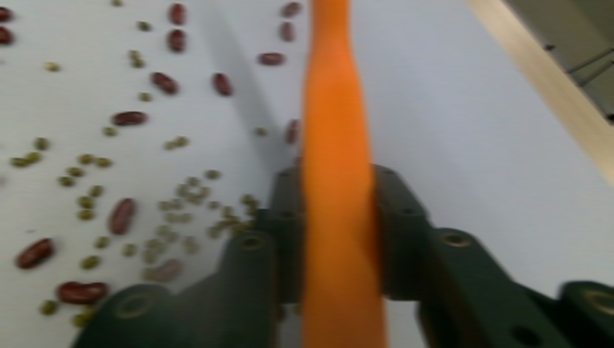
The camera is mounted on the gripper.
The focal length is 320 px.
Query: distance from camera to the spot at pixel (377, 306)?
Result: 72 mm.
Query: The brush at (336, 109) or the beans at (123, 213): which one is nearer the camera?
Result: The brush is the nearer one.
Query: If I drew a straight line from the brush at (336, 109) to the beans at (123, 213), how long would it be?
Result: Looks like 105 mm.
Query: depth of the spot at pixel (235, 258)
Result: I'd say 65 mm.
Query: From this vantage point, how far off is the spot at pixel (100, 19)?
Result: I'd say 180 mm.
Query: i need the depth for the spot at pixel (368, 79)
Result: The depth is 213 mm.
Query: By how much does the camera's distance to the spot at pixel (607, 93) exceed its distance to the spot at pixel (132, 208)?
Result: Something like 890 mm.
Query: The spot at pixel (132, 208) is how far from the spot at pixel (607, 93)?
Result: I get 1418 mm.
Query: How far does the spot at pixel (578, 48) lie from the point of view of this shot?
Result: Looks like 1065 mm.
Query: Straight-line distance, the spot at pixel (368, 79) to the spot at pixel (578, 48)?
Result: I'd say 1283 mm.
